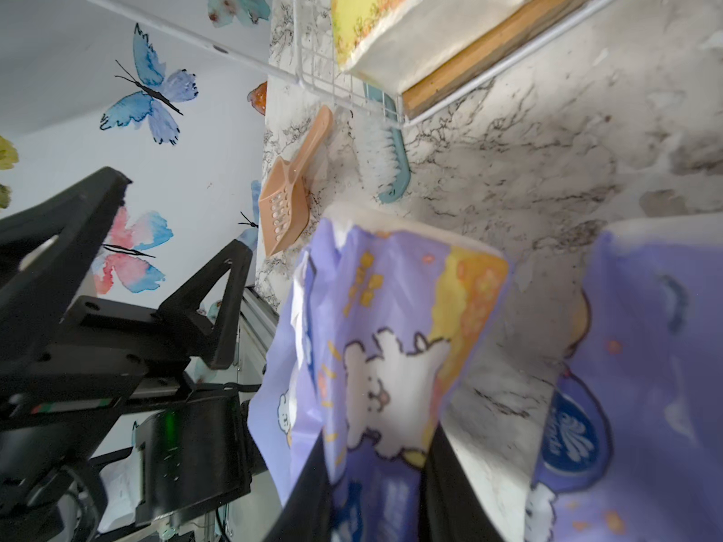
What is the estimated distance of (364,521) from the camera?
62 millimetres

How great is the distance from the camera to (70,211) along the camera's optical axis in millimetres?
121

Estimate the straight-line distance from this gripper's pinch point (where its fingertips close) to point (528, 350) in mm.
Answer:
94

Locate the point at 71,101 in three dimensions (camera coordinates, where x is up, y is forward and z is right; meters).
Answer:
(0.204, 0.405, -0.374)

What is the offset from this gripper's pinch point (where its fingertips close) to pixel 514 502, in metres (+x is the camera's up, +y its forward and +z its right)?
(-0.060, 0.057, 0.074)

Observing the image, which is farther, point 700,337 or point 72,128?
point 72,128

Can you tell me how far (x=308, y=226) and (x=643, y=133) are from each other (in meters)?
0.29

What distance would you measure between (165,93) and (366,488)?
0.56m

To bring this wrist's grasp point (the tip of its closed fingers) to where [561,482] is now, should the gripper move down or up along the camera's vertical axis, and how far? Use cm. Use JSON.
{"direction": "down", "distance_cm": 1.8}

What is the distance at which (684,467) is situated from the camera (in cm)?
7.7

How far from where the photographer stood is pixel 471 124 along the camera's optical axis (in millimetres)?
171

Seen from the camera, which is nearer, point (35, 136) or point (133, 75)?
point (35, 136)

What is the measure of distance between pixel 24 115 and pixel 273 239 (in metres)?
0.34

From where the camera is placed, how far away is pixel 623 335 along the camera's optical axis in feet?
0.28

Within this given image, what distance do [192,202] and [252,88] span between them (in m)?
0.20

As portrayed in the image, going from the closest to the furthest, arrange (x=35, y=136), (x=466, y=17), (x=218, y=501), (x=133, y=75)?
(x=466, y=17) < (x=218, y=501) < (x=35, y=136) < (x=133, y=75)

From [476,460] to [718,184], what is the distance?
15.6 centimetres

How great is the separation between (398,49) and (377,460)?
0.17 meters

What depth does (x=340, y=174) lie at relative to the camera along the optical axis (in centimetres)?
28.6

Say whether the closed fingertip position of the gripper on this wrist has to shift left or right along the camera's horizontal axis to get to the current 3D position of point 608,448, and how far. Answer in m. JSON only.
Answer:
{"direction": "right", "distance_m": 0.073}

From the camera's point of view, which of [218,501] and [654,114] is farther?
[218,501]

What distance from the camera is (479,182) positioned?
16.8 cm

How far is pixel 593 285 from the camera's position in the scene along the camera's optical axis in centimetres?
9.0

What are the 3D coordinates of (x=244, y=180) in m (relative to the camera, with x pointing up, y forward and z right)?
(0.148, 0.537, -0.203)

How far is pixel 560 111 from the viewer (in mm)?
134

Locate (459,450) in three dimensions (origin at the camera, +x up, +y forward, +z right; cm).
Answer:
(-9.9, 17.8, 5.9)

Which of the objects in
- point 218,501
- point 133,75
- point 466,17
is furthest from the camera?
point 133,75
